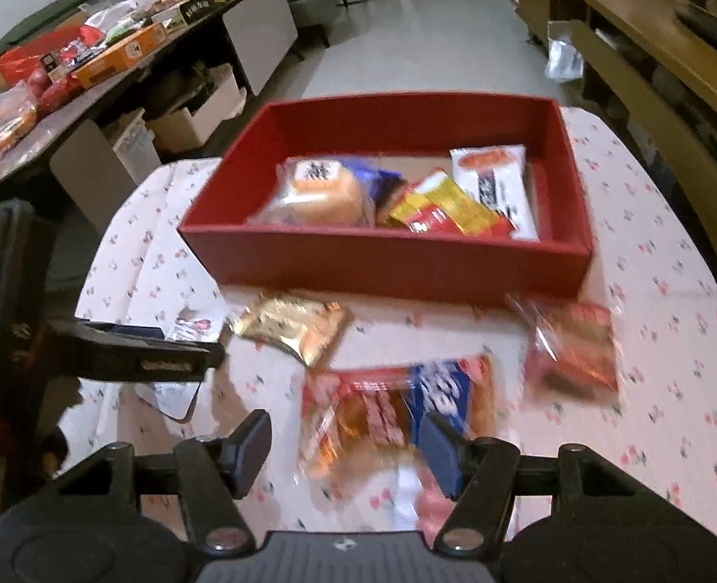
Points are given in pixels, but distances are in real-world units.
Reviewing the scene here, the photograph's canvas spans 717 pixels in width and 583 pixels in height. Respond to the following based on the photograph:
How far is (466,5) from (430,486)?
2.30m

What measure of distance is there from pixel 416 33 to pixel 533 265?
1650 mm

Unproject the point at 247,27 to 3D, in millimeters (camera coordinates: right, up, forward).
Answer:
(-306, 767, 947)

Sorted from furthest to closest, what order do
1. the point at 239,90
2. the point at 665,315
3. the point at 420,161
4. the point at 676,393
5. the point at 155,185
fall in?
the point at 239,90, the point at 155,185, the point at 420,161, the point at 665,315, the point at 676,393

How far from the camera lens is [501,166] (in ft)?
1.04

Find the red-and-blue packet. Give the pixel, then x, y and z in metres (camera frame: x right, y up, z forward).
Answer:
(395, 410), at (0.021, -0.066, 0.216)

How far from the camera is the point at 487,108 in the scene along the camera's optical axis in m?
0.33

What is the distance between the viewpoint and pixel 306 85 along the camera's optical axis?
4.110ft

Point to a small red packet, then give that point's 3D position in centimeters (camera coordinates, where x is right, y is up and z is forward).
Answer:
(573, 351), at (12.6, -3.3, 21.0)

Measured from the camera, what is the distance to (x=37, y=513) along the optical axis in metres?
0.04

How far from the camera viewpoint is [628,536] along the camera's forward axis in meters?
0.05

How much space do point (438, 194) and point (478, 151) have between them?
8.7 centimetres

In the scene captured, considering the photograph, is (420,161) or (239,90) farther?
(239,90)

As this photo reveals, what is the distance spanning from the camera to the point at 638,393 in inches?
8.38

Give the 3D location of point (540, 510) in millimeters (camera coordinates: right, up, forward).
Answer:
(105, -122, 187)

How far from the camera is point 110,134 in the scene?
0.63 meters

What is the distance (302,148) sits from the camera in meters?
0.42

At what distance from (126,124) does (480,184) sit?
0.67 metres

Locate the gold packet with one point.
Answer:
(295,324)

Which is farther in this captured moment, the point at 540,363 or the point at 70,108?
the point at 70,108
